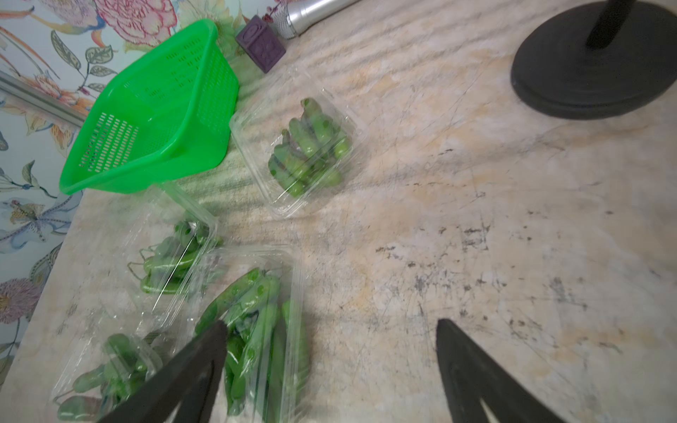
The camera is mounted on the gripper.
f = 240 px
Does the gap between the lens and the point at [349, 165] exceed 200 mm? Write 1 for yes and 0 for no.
1

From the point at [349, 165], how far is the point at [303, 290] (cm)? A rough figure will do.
15 cm.

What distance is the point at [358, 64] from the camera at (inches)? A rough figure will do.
14 in.

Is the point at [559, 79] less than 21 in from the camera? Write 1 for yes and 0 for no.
1

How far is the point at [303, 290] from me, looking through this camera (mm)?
271 mm.

